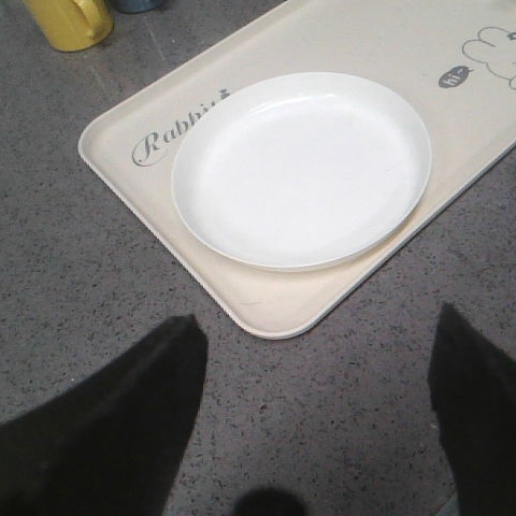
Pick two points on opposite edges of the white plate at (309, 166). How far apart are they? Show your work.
Physical size ≈ 18.0 cm
Opposite edges: (173, 172), (429, 172)
Size in the image = 429 − 173 = 256 px
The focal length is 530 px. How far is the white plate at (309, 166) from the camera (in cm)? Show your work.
Depth = focal length × physical size / size in the image = 530 × 18.0 / 256 = 37.3 cm
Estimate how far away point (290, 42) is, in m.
0.485
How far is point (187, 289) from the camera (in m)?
0.344
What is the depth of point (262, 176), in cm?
38.7
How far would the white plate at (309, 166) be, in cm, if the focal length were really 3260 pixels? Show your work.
Depth = focal length × physical size / size in the image = 3260 × 18.0 / 256 = 229.2 cm
